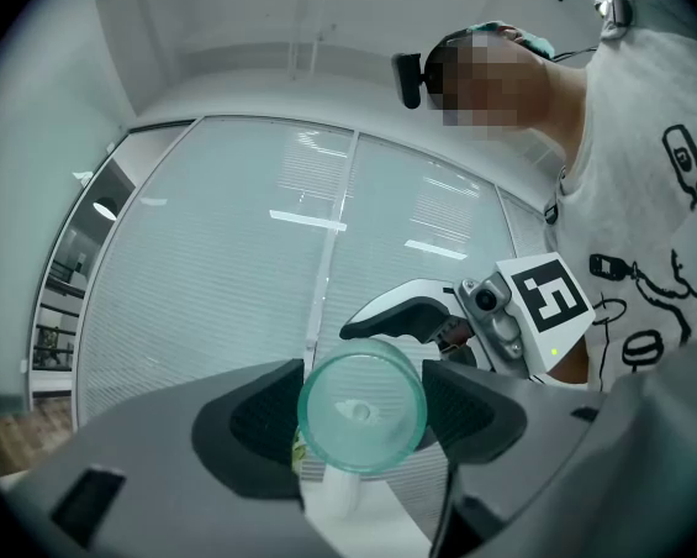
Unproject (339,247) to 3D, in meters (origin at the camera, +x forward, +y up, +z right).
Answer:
(0.701, 0.120, -0.033)

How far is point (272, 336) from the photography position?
0.564 metres

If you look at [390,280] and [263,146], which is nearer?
[390,280]

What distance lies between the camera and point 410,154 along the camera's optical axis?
3.196ft

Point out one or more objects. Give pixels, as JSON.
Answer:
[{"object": "cup", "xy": [364, 408]}]

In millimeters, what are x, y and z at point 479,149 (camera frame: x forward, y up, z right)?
(1201, 1135, 1128)

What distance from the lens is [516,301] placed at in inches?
4.40

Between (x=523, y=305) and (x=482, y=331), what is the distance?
0.039m

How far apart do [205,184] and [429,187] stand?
1133mm

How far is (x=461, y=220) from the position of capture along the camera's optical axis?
86.9 centimetres

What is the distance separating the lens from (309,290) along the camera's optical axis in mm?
630

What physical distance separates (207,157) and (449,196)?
4.364 feet

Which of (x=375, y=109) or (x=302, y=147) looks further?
(x=375, y=109)

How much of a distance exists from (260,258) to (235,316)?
0.217 metres

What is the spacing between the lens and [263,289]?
1.987 feet

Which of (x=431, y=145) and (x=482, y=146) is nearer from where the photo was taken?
(x=431, y=145)

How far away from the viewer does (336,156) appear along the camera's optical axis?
0.860 m

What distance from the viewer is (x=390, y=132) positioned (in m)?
1.015
